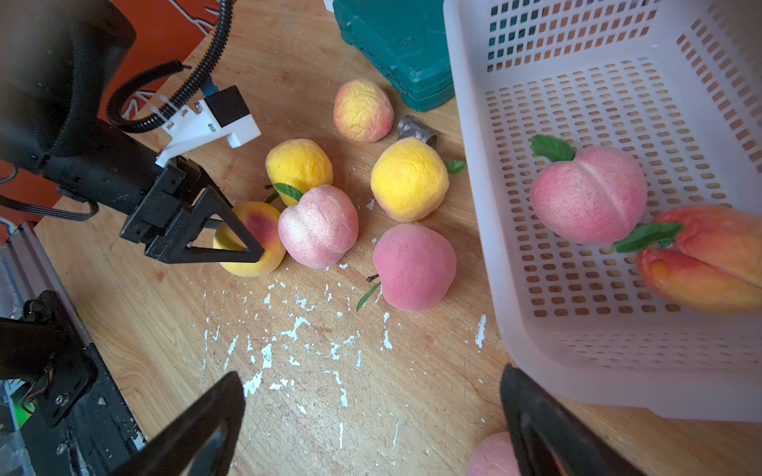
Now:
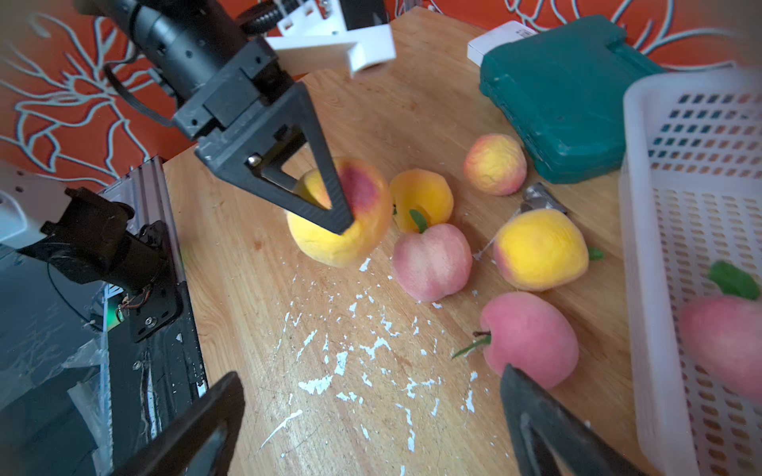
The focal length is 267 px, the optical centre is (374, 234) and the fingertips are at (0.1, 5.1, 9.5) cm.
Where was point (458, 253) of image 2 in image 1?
[333, 210]
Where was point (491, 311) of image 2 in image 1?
[375, 253]
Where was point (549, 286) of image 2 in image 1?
[425, 210]
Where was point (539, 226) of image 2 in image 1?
[395, 158]
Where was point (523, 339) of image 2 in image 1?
[398, 268]
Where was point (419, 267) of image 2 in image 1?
[300, 237]
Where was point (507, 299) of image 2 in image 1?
[384, 237]
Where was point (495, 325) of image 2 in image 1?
[378, 265]
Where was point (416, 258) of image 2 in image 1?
[295, 229]
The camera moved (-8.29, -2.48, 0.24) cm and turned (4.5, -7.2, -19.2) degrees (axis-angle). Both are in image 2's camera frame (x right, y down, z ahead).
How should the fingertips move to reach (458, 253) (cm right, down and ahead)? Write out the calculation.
Match in image 1: (333, 210)
Lens distortion: small
Corrected for the turn = (333, 210) rotated by (-4.5, 7.2, 19.2) degrees = (373, 224)
Parallax in x = 373 - 458 = -85 px
Pixels from centre = 373 - 374 = -1 px
Depth = (focal length * move right - pixels from centre * move ahead) / parallax = (267 * (-8.29) - (-1) * 0.24) / (-85) = (-2213.43 - (-0.24)) / (-85) = -2213.19 / (-85) = 26.0 cm
Right of the camera ≈ 8.2 cm
Down from the camera ≈ 1.7 cm
From the fingertips = (right, down, depth) - fingertips = (8.2, 1.7, 26.0) - (0.1, 5.1, 9.5) = (8.1, -3.4, 16.5) cm
Is that point where the fingertips would close? no
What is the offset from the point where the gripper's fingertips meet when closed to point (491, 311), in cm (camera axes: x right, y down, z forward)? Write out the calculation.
Match in image 1: (375, 253)
Lens distortion: small
Corrected for the turn = (375, 253) rotated by (-4.5, 7.2, 19.2) degrees = (398, 279)
Parallax in x = 398 - 491 = -93 px
Pixels from centre = 398 - 374 = 24 px
Depth = (focal length * move right - pixels from centre * move ahead) / parallax = (267 * (-8.29) - 24 * 0.24) / (-93) = (-2213.43 - 5.76) / (-93) = -2219.19 / (-93) = 23.9 cm
Right of the camera ≈ 10.5 cm
Down from the camera ≈ 6.5 cm
From the fingertips = (right, down, depth) - fingertips = (10.5, 6.5, 23.9) - (0.1, 5.1, 9.5) = (10.4, 1.4, 14.4) cm
Is that point where the fingertips would close? no
